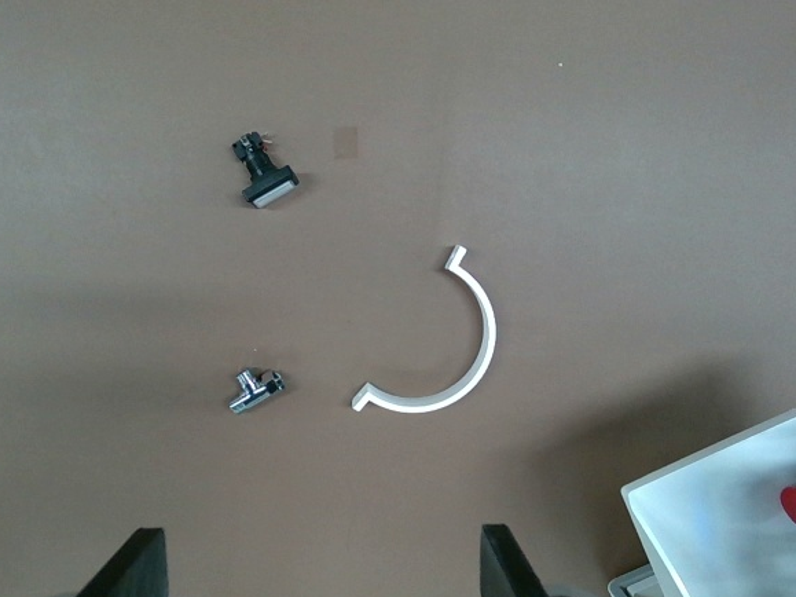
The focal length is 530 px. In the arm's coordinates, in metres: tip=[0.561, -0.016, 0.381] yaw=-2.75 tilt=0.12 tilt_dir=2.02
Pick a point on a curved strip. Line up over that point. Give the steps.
Curved strip: pixel (370, 395)
Going straight down, the gripper lands at: (347, 318)
Error right in the picture ≈ 0.022 m
Error up in the picture ≈ -0.077 m
Picture right, in the arm's axes = (cos(yaw), sin(yaw)) = (cos(-2.75), sin(-2.75)) = (-0.924, -0.382)
Picture up, in the arm's axes = (-sin(yaw), cos(yaw)) = (0.382, -0.924)
Move = error right * picture right + error up * picture up = 0.022 * (-0.924, -0.382) + (-0.077) * (0.382, -0.924) = (-0.050, 0.063) m
Target = tip + move = (0.561, -0.016) + (-0.050, 0.063) = (0.511, 0.047) m
Length of the move = sqrt((-0.050)^2 + 0.063^2) = 0.080 m
Lined up before moving (within 0.02 m)? 0.080 >= 0.02, so no
